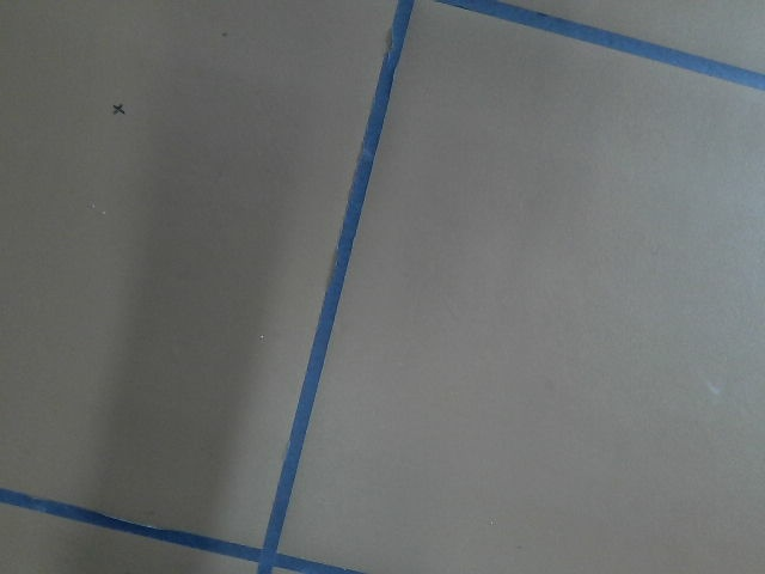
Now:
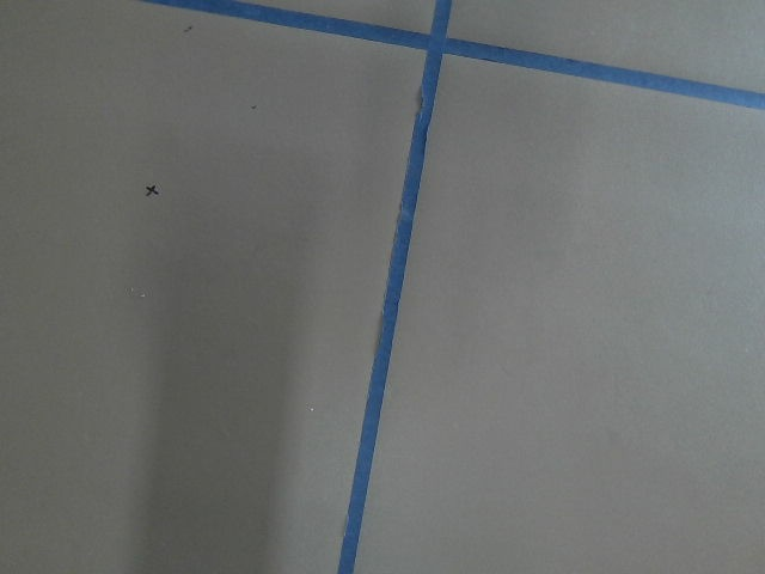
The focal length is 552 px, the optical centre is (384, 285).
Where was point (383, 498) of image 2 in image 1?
[324, 426]
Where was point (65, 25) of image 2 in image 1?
out of view
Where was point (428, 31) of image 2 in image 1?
out of view
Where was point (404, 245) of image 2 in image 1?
[363, 184]
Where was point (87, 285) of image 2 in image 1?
[50, 198]
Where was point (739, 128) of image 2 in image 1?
[698, 95]
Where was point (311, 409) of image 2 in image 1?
[261, 336]
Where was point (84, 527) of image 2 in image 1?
[33, 434]
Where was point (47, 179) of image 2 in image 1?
[15, 90]
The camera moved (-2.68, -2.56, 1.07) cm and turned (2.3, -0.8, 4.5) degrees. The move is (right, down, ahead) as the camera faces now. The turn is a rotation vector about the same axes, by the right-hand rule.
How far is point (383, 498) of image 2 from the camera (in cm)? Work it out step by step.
Match in image 1: (324, 426)
Lens distortion: small
Without the rotation = (324, 426) rotated by (-2.3, 0.8, -4.5) degrees = (343, 454)
Shift in y = 454 - 498 = -44 px
Pixels from centre = 454 - 285 = 169 px
Depth = (focal length · move down - pixels from centre · move ahead) / shift = (552 · (-2.56) - 169 · 1.07) / (-44) = (-1413.12 - 180.83) / (-44) = -1593.95 / (-44) = 36.2 cm
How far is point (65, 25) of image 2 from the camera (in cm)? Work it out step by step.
Match in image 1: out of view, so can't triangulate
Estimated depth ≈ 35.4 cm
